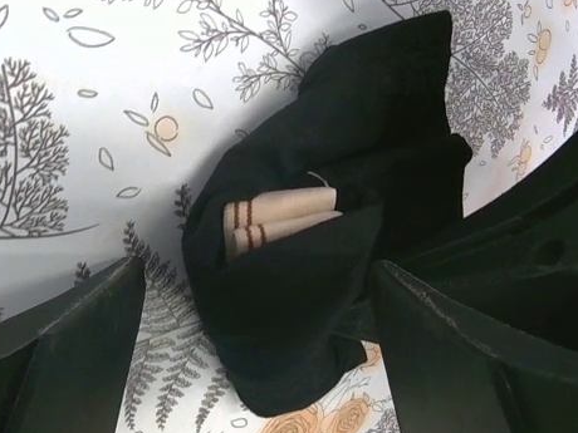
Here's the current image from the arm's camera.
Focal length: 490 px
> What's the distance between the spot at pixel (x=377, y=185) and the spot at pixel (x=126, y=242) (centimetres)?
8.7 centimetres.
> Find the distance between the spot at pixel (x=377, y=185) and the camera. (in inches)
6.9 inches.
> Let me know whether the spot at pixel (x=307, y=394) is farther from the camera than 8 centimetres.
Yes.
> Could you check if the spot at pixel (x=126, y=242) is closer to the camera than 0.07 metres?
No.
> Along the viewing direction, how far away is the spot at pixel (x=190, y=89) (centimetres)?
14.1 centimetres.
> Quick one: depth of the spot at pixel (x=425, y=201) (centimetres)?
19.0 centimetres.
